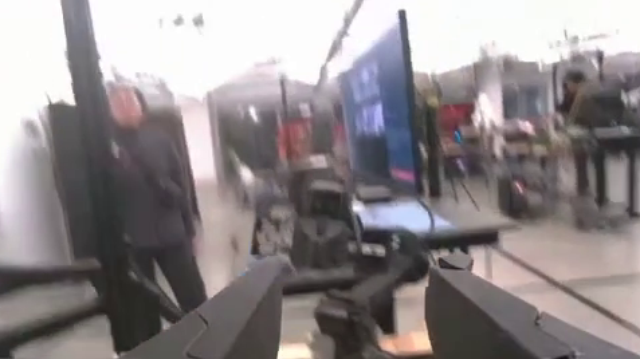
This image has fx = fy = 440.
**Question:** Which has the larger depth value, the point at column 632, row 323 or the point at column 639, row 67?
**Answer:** the point at column 639, row 67

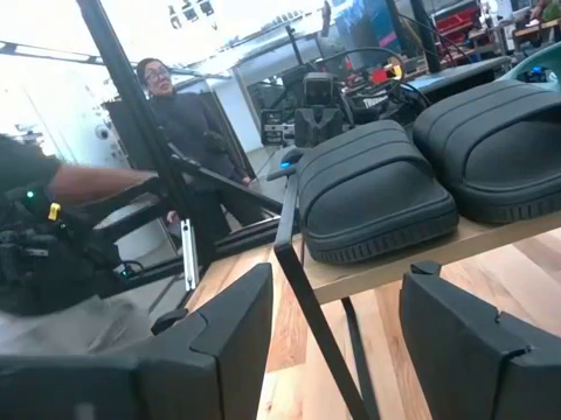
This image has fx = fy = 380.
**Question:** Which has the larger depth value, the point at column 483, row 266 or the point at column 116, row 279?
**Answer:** the point at column 116, row 279

